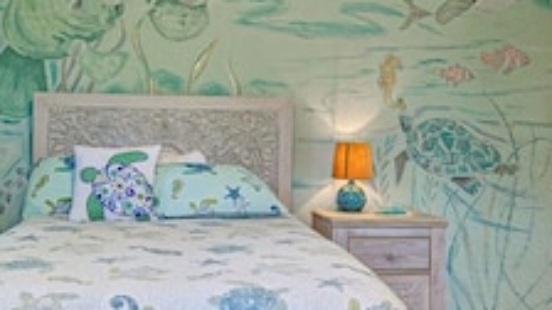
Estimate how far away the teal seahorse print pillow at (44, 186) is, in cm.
329.3
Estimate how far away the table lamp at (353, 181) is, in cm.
365.8
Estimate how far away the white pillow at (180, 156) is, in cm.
355.9
